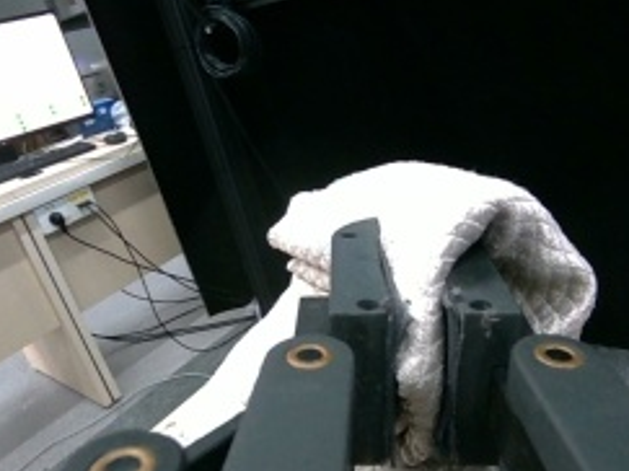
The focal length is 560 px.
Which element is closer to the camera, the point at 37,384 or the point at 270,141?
the point at 270,141

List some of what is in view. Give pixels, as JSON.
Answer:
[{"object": "cloth", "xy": [425, 208]}]

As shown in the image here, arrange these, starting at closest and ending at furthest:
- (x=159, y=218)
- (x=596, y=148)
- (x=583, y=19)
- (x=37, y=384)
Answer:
(x=583, y=19) < (x=596, y=148) < (x=159, y=218) < (x=37, y=384)

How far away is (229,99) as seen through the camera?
1530 mm

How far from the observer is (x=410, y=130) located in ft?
4.147

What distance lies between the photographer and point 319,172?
4.845 ft

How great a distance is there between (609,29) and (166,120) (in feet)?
3.556

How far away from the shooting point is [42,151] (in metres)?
1.922

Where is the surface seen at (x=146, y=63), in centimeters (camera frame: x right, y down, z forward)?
(-42.8, -44.2, 146.5)

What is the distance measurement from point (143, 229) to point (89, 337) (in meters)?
0.375

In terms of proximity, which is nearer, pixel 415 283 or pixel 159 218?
pixel 415 283

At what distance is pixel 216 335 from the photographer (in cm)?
206.6

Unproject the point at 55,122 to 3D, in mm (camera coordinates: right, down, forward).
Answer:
(-872, -382, 1956)

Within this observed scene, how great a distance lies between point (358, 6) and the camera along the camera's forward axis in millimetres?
1194

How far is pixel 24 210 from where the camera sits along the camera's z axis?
5.225 feet

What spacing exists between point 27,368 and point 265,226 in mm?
1271

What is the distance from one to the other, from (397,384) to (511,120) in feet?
3.718

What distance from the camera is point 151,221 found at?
1869mm
